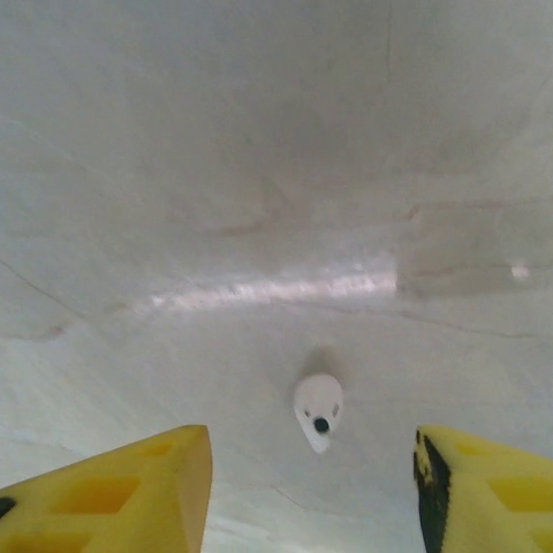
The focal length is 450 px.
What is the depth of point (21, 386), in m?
0.15
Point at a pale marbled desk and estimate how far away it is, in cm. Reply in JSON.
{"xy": [287, 173], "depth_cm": 10.0}
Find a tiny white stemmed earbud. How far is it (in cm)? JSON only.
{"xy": [318, 406], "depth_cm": 12.5}
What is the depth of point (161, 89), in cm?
9.4
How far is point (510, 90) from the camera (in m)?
0.09
